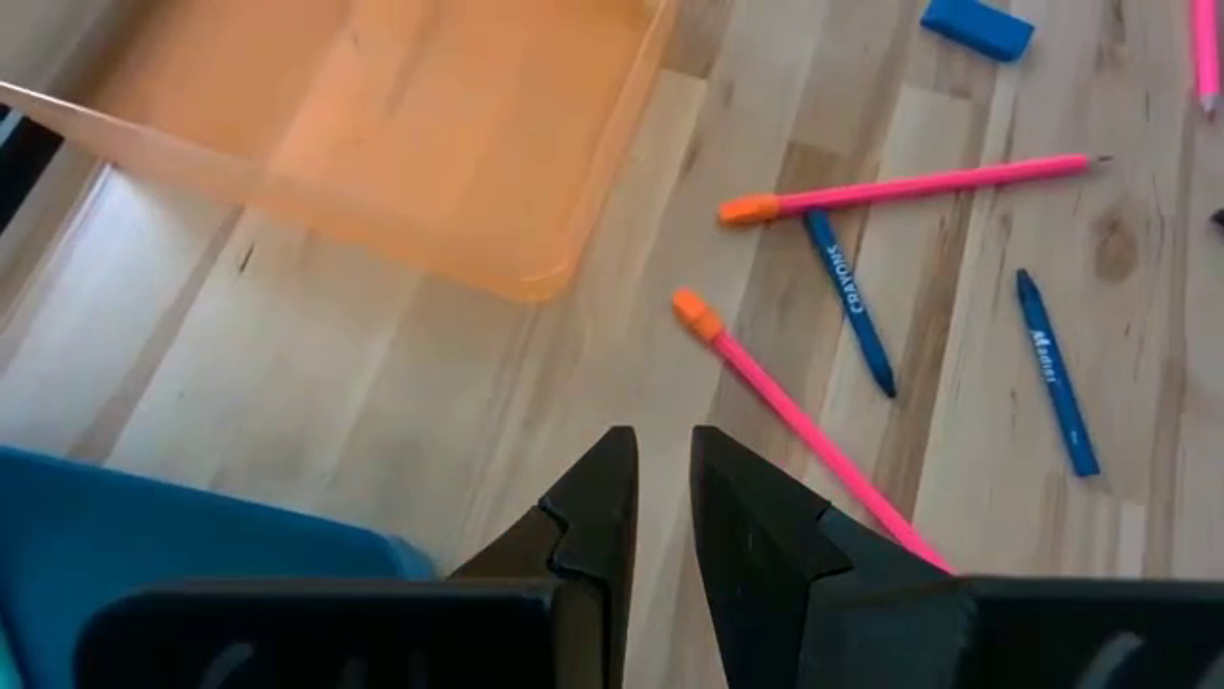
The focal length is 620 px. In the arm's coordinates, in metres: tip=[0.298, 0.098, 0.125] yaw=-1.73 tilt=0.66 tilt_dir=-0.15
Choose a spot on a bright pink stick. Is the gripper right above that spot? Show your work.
Bright pink stick: at (729, 347)
Spot straight below the gripper: (646, 508)
Error right in the image ~ 0.034 m
Error up in the image ~ 0.063 m
Image right, in the arm's axes = (cos(yaw), sin(yaw)) = (cos(-1.73), sin(-1.73)) = (-0.159, -0.987)
Image up, in the arm's axes = (-sin(yaw), cos(yaw)) = (0.987, -0.159)
Move = error right * image right + error up * image up = 0.034 * (-0.159, -0.987) + 0.063 * (0.987, -0.159) = (0.057, -0.044) m
New position = tip + move = (0.298, 0.098) + (0.057, -0.044) = (0.355, 0.054) m
Distance to move = sqrt(0.057**2 + (-0.044)**2) = 0.072 m
Lined up (within 0.02 m)? 0.072 >= 0.02, so no
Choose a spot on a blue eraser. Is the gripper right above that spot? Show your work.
Blue eraser: at (987, 35)
Spot straight below the gripper: (646, 508)
Error right in the image ~ 0.166 m
Error up in the image ~ 0.218 m
Image right, in the arm's axes = (cos(yaw), sin(yaw)) = (cos(-1.73), sin(-1.73)) = (-0.159, -0.987)
Image up, in the arm's axes = (-sin(yaw), cos(yaw)) = (0.987, -0.159)
Move = error right * image right + error up * image up = 0.166 * (-0.159, -0.987) + 0.218 * (0.987, -0.159) = (0.189, -0.199) m
New position = tip + move = (0.298, 0.098) + (0.189, -0.199) = (0.487, -0.101) m
Distance to move = sqrt(0.189**2 + (-0.199)**2) = 0.274 m
Lined up (within 0.02 m)? 0.274 >= 0.02, so no
